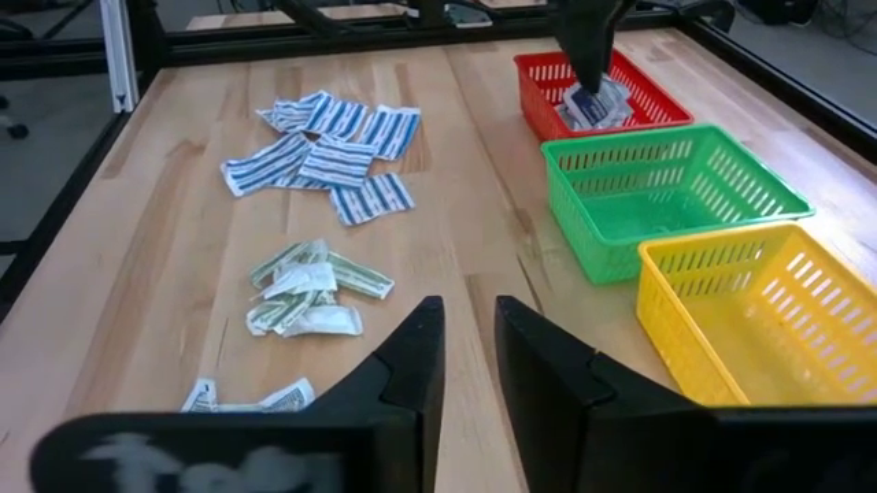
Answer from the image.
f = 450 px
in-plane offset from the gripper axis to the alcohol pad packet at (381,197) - Left by 59 mm and down by 44 mm.
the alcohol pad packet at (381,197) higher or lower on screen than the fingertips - Higher.
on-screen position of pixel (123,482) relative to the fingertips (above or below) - Below.
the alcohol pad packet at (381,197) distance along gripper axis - 277 mm.
